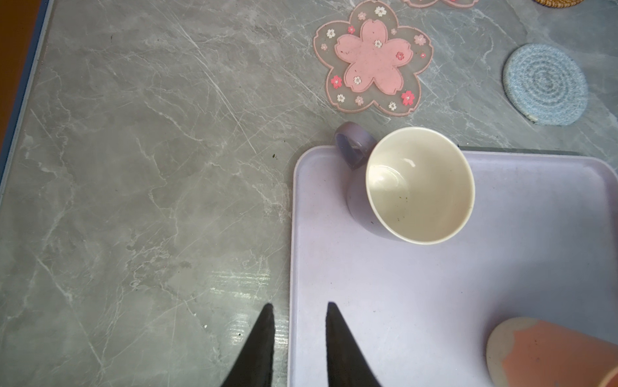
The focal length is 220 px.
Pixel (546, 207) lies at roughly 27.4 cm from the camera.
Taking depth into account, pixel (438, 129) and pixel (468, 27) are 14.6 cm apart.
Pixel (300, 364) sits 23.3 cm from the camera.
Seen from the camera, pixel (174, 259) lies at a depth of 24.1 cm.
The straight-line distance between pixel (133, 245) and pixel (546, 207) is 47.8 cm.
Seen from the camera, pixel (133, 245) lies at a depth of 23.9 cm.
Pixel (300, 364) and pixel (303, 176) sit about 18.6 cm from each other.
